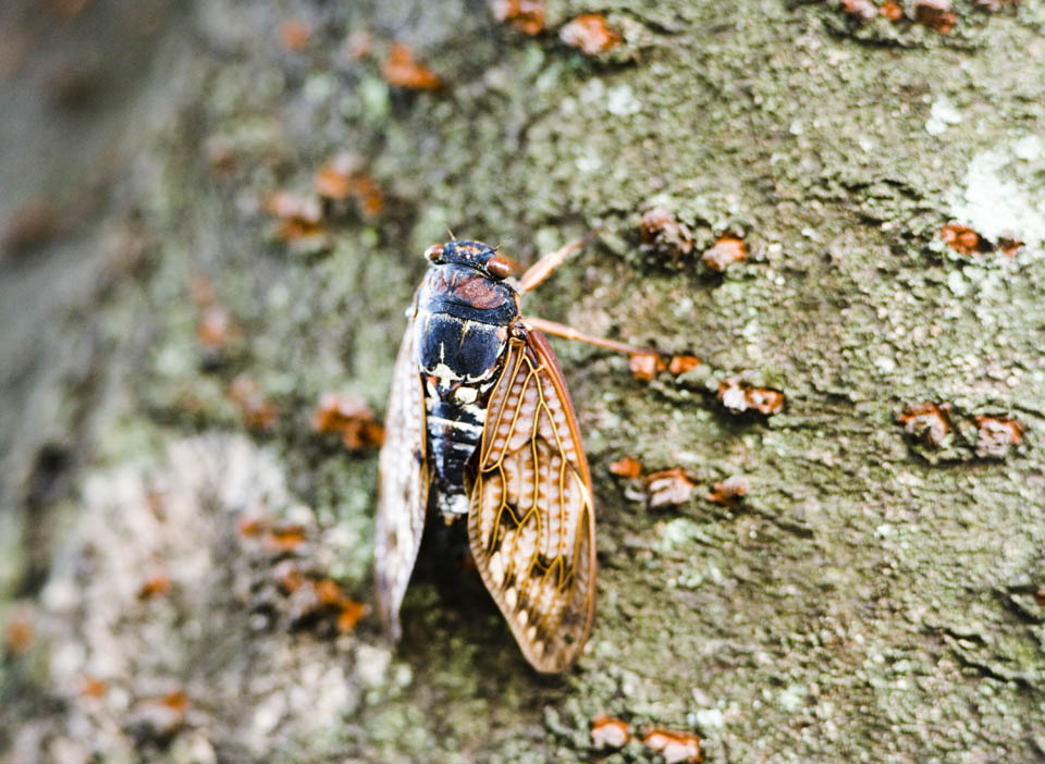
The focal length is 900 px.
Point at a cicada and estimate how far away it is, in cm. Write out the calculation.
Pixel: (490, 452)
Opposite edges: (454, 239), (539, 670)
Span in the image = √((539 - 454)² + (670 - 239)²) = 439 px
Actual span ≈ 5.6 cm
Depth = focal length × actual span / span in the image = 900 × 5.6 / 439 = 11.5 cm
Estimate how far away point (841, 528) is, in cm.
10.4
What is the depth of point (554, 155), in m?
0.117
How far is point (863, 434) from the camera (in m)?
0.104
